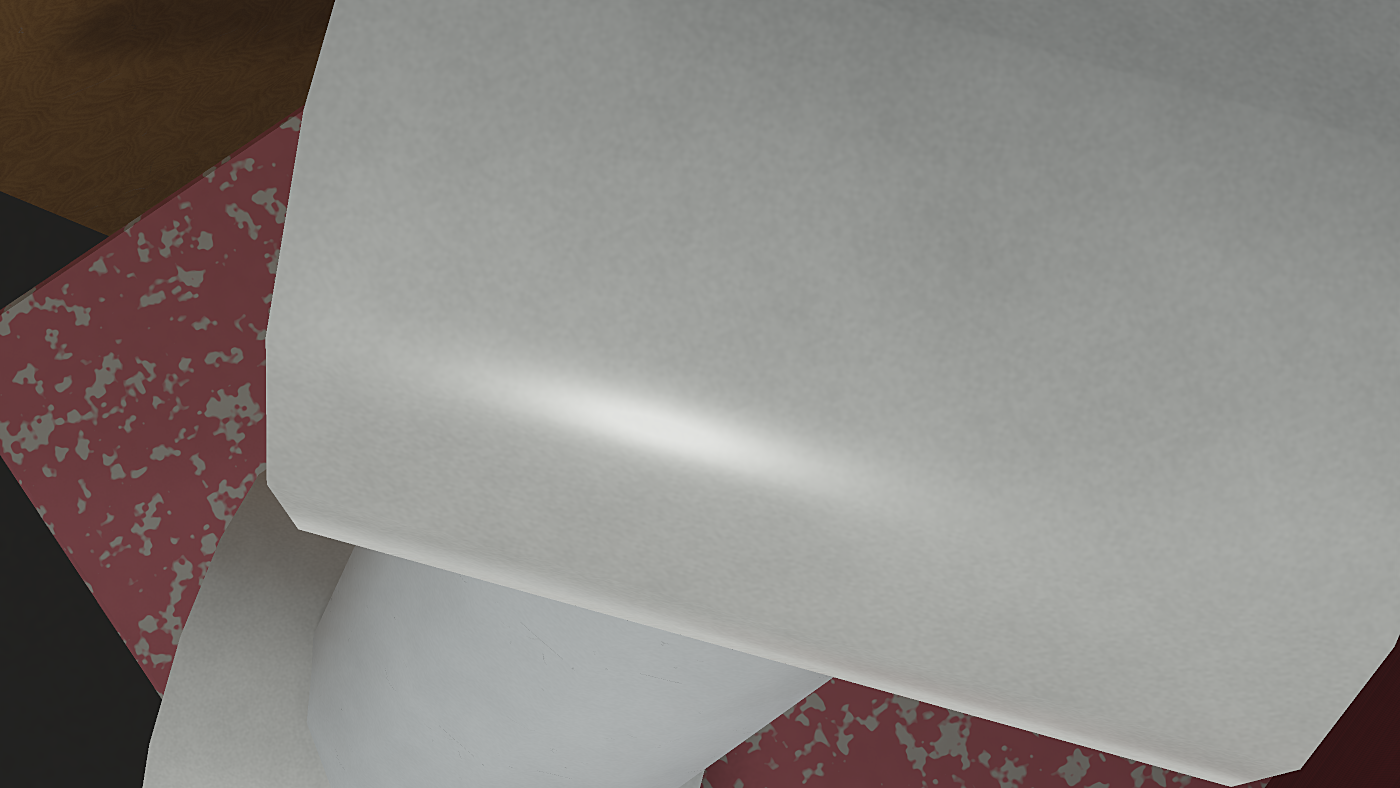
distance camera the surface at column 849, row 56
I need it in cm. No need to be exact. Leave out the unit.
18
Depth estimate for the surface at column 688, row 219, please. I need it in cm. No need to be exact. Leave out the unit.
18
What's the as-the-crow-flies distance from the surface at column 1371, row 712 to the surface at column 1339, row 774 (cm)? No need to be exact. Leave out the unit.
2
